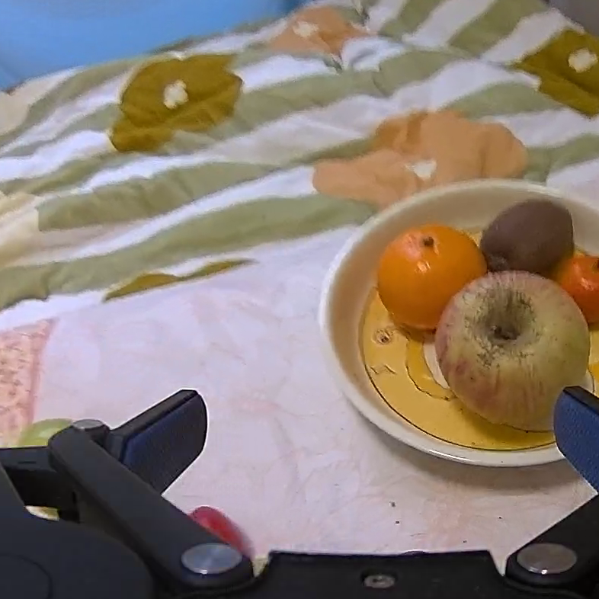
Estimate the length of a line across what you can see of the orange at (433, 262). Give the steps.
Physical span: about 6.0 cm
Edge pixels: (388, 312), (462, 231)
Span in pixels = sqrt((462 - 388)^2 + (312 - 231)^2) = 110 px
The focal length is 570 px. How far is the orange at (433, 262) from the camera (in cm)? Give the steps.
Depth = focal length * physical span / span in pixels = 570 * 6.0 / 110 = 31.1 cm
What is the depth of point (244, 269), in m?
0.404
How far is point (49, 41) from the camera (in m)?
1.221
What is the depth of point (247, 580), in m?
0.059
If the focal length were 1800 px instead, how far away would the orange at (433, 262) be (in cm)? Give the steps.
Depth = focal length * physical span / span in pixels = 1800 * 6.0 / 110 = 98.2 cm
